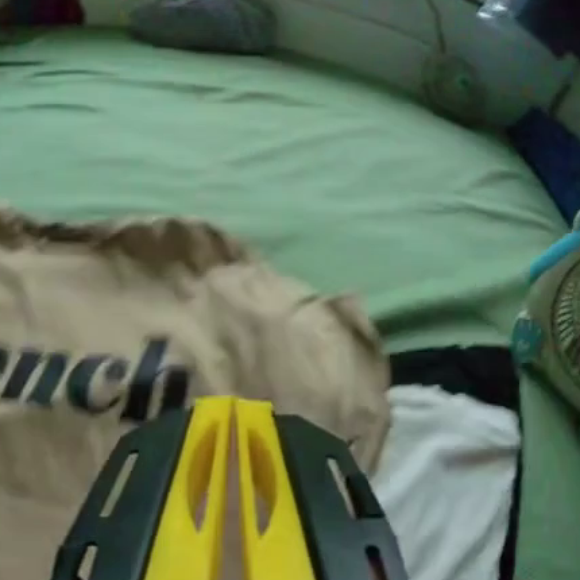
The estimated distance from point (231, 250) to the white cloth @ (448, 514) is 14.2 in.
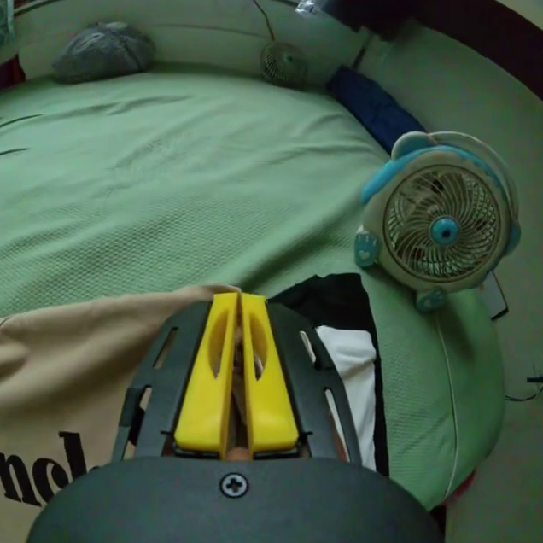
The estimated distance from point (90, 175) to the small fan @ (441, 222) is 25.5 in.
